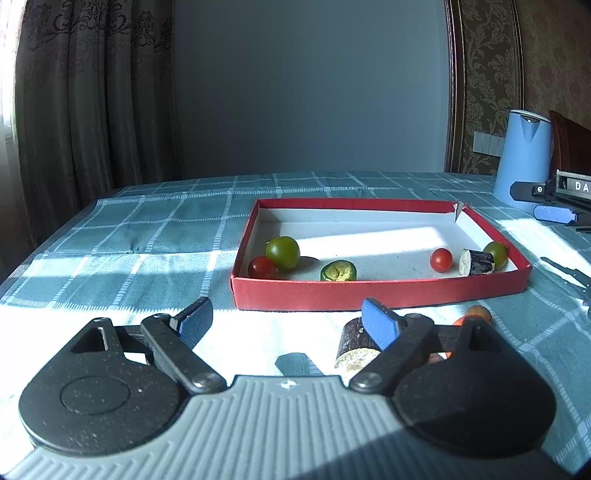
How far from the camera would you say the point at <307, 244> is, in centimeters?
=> The depth is 33.2 centimetres.
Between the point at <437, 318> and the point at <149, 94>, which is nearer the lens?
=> It's the point at <437, 318>.
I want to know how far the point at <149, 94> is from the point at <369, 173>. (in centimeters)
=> Approximately 95.4 centimetres.
